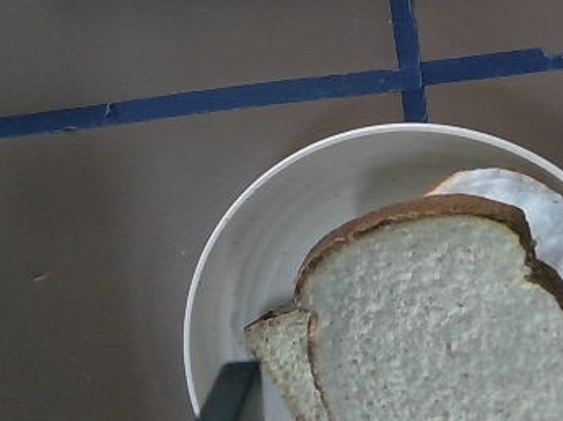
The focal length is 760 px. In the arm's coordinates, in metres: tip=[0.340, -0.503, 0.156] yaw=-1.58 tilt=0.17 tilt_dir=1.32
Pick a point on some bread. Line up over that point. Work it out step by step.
Bread: pixel (451, 366)
Spot straight below the gripper: (483, 265)
Error right in the image: about -0.013 m
Error up in the image: about -0.040 m
Image right, in the arm's axes = (cos(yaw), sin(yaw)) = (cos(-1.58), sin(-1.58)) = (-0.009, -1.000)
Image up, in the arm's axes = (-sin(yaw), cos(yaw)) = (1.000, -0.009)
Move = error right * image right + error up * image up = -0.013 * (-0.009, -1.000) + (-0.040) * (1.000, -0.009) = (-0.040, 0.013) m
Goal = tip + move = (0.340, -0.503) + (-0.040, 0.013) = (0.300, -0.490) m
Length of the move = sqrt((-0.040)^2 + 0.013^2) = 0.042 m
Already lined up (within 0.02 m)? 0.042 >= 0.02, so no
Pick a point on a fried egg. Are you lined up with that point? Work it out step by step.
Fried egg: pixel (557, 226)
Spot straight below the gripper: (483, 265)
Error right in the image: about 0.026 m
Error up in the image: about 0.007 m
Image right, in the arm's axes = (cos(yaw), sin(yaw)) = (cos(-1.58), sin(-1.58)) = (-0.009, -1.000)
Image up, in the arm's axes = (-sin(yaw), cos(yaw)) = (1.000, -0.009)
Move = error right * image right + error up * image up = 0.026 * (-0.009, -1.000) + 0.007 * (1.000, -0.009) = (0.007, -0.026) m
Goal = tip + move = (0.340, -0.503) + (0.007, -0.026) = (0.347, -0.529) m
Length of the move = sqrt(0.007^2 + (-0.026)^2) = 0.027 m
Lined up (within 0.02 m)? 0.027 >= 0.02, so no
